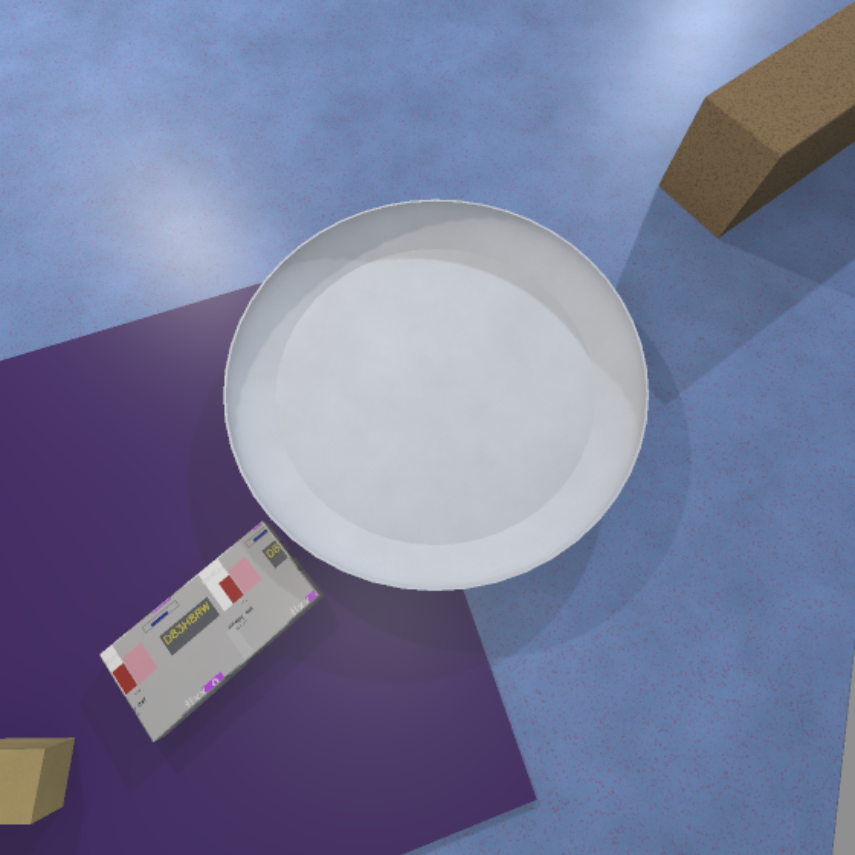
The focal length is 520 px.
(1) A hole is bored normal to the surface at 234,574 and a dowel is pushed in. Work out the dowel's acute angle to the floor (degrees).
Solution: about 90°
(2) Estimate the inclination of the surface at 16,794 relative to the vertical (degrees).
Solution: about 90°
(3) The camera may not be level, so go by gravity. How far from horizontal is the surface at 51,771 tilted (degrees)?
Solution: about 90°
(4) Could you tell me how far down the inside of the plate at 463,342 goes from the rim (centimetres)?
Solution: about 1.9 centimeters
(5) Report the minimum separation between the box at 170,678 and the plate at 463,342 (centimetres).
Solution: about 1.1 centimeters
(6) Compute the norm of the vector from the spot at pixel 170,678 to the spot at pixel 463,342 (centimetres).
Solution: about 25.7 centimeters
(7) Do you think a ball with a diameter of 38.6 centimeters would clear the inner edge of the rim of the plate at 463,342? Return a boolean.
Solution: false
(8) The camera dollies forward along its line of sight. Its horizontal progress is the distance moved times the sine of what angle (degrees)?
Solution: about 19°
